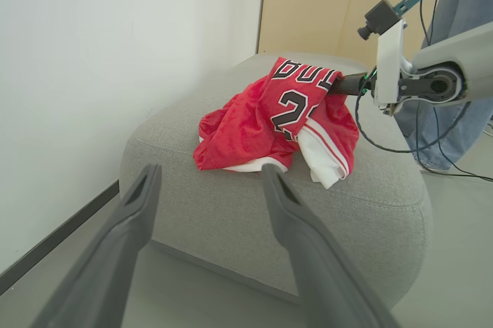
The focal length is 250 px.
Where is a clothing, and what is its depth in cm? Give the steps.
Pixel: (280, 119)
Opposite edges: (217, 110), (357, 130)
Size in the image = sqrt((357 - 217)^2 + (130 - 110)^2) = 141 px
Real size ≈ 21.8 cm
Distance from the camera = focal length * real size / size in the image = 250 * 21.8 / 141 = 38.7 cm
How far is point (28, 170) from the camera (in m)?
0.569
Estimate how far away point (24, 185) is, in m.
0.567
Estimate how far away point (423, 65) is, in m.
0.283
